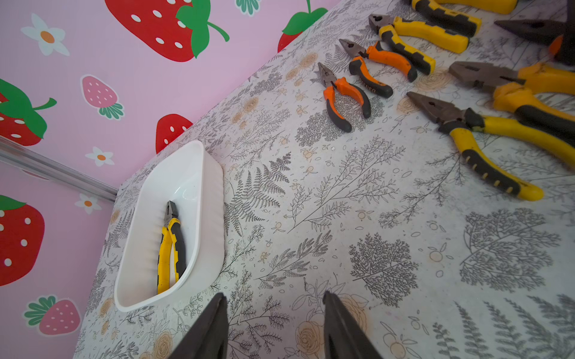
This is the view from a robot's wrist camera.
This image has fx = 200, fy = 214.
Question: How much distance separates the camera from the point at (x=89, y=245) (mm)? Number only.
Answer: 534

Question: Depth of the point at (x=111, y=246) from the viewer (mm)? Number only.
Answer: 482

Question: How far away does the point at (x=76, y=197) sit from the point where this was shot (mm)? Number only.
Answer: 568

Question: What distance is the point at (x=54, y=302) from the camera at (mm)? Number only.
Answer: 430

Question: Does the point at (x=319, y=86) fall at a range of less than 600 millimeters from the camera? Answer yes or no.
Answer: Yes

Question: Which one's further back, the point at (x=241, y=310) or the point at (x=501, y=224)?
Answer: point at (x=241, y=310)

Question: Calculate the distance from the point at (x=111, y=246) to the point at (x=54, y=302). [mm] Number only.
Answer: 137

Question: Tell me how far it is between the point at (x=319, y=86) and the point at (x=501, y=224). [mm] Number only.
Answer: 285

